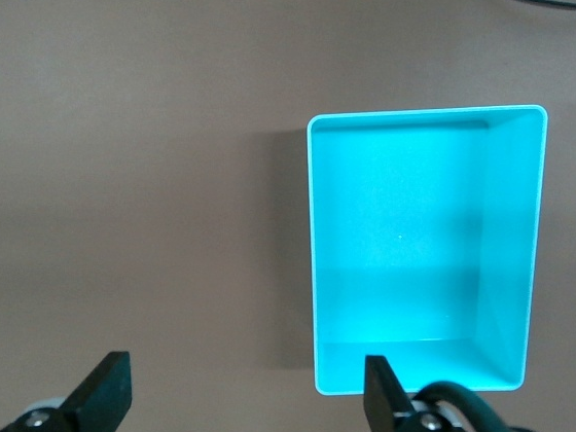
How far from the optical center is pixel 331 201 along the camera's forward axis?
51.7 centimetres

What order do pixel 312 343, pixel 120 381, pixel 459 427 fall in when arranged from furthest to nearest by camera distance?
pixel 312 343 → pixel 120 381 → pixel 459 427

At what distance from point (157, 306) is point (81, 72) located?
0.32m

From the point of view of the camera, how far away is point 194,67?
0.49m

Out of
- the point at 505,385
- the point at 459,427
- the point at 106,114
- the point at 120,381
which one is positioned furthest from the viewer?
the point at 106,114

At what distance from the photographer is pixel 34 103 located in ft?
1.63

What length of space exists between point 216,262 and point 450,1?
0.43m

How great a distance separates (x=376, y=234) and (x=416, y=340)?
6.50 inches

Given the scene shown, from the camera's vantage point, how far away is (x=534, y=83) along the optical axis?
0.49 m

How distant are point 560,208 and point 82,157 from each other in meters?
0.62

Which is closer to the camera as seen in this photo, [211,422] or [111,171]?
[111,171]

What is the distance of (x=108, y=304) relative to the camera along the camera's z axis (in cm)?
55.0

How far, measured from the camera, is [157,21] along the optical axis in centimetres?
47.8

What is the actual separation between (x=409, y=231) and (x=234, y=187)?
23.7cm

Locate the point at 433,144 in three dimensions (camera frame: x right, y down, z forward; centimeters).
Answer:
(18.3, -9.0, 50.4)

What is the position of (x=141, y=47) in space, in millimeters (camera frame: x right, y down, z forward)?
(-181, -208, 484)

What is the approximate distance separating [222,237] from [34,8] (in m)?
0.36

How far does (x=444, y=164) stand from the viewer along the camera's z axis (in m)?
0.51

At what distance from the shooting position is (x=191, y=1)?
474 mm

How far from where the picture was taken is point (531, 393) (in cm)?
57.3

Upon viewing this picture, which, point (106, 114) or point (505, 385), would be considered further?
point (106, 114)

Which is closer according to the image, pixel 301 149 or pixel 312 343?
pixel 301 149

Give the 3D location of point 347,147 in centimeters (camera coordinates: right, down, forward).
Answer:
(7.4, -8.6, 50.5)
